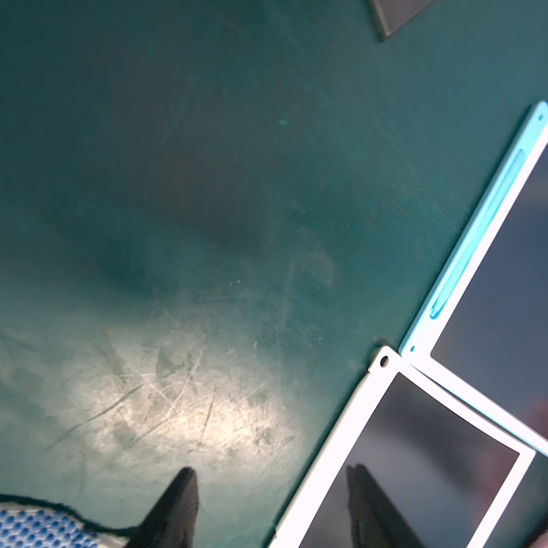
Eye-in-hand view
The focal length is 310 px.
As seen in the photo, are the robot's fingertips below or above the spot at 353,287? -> Below
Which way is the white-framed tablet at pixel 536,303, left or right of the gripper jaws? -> Right
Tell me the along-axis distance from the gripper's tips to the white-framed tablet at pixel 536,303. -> ~15.6 cm
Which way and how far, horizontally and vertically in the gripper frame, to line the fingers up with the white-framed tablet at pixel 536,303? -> Right 21.8 cm, down 4.7 cm
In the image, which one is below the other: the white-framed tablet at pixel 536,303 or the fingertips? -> The fingertips
